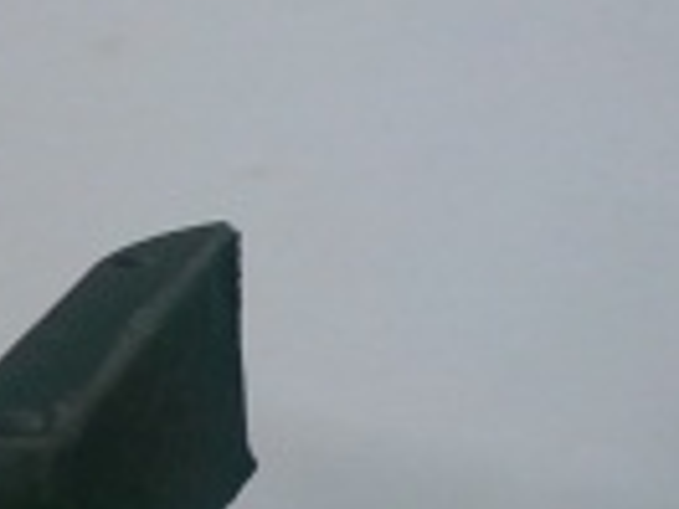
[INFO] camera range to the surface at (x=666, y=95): 21.9 cm.
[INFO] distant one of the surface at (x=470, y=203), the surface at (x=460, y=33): The surface at (x=460, y=33).
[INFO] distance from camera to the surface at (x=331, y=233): 20.7 cm.
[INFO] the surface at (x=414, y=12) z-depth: 25.1 cm.
